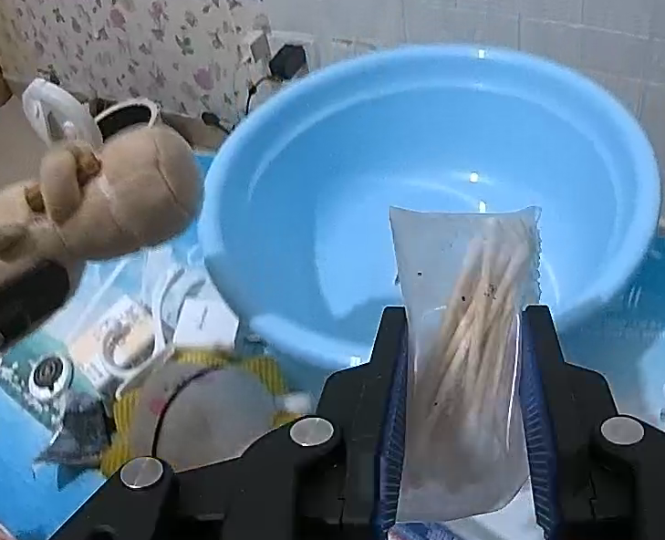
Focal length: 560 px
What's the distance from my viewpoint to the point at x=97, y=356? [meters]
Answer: 0.344 metres
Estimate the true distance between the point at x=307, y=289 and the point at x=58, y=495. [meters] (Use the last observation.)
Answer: 0.218 metres
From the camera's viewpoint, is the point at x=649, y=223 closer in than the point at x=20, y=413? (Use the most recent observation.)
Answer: Yes
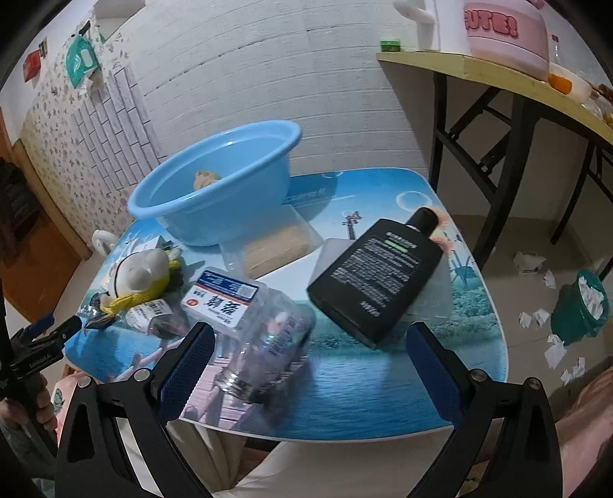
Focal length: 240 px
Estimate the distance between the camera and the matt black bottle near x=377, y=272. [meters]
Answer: 0.146 metres
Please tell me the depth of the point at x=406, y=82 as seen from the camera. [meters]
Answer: 0.531 metres
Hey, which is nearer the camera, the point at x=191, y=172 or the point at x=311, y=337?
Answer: The point at x=311, y=337
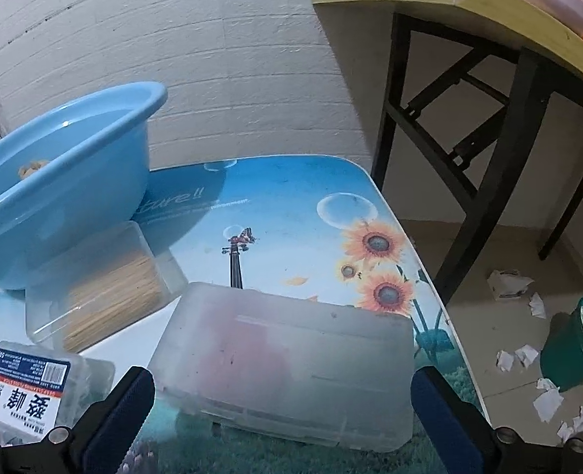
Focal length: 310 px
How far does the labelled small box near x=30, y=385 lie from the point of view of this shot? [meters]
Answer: 0.096 metres
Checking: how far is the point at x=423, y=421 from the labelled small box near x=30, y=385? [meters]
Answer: 0.177 metres
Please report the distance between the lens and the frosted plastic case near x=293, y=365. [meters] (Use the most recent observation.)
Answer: 0.113 metres
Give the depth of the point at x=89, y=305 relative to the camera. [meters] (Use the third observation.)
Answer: 0.143 metres
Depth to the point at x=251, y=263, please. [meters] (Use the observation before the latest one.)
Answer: 0.230 metres
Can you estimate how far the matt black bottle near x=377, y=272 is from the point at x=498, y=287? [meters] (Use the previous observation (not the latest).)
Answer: 0.885 metres
